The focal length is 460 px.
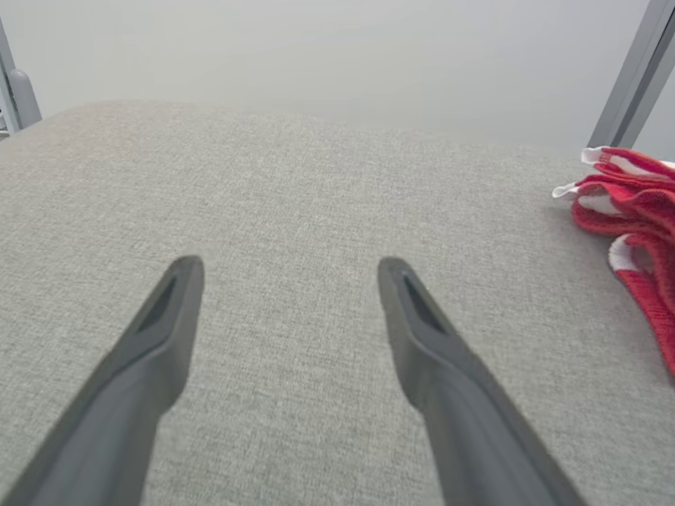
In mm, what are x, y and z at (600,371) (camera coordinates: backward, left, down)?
(-197, -108, 49)

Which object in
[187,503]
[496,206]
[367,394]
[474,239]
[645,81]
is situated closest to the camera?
[187,503]

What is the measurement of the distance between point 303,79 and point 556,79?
0.351 meters

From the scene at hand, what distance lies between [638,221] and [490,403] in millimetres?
216

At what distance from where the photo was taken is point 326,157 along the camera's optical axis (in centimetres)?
34.0

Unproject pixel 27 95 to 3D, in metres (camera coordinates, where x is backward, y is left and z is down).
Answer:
(-0.807, 0.583, -0.298)

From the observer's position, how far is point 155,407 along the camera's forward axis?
0.074 m

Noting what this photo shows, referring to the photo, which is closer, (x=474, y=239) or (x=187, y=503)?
(x=187, y=503)

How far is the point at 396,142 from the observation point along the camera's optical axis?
0.379 metres

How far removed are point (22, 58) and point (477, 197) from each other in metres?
0.859

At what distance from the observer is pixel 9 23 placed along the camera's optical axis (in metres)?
0.723

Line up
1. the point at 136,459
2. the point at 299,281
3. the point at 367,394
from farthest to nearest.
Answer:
the point at 299,281 → the point at 367,394 → the point at 136,459

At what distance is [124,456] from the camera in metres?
0.063

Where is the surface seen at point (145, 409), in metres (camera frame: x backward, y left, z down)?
(-0.070, 0.030, 0.025)

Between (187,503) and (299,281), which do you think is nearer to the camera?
(187,503)

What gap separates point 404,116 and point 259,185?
1.473 feet

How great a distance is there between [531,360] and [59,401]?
0.629 ft

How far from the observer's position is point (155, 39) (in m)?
0.694

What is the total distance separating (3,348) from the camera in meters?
0.188

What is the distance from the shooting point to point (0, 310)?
0.203 metres

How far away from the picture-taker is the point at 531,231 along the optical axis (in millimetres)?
273

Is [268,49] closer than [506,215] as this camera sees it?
No

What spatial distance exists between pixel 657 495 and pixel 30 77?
39.40 inches
